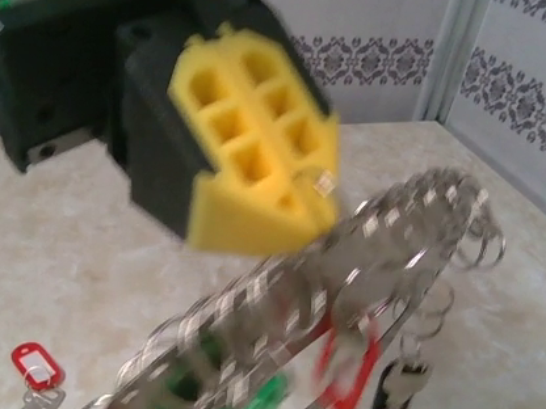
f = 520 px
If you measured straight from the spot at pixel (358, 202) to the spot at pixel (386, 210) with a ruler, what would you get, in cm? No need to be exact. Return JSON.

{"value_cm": 45}

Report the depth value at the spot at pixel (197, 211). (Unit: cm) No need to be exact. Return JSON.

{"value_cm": 14}

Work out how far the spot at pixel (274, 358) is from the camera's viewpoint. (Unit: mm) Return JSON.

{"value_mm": 133}

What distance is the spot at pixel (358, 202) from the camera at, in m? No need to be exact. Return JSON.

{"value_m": 0.59}

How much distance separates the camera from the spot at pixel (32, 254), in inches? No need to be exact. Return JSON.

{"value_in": 18}

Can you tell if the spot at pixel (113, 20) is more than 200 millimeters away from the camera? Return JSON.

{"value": false}

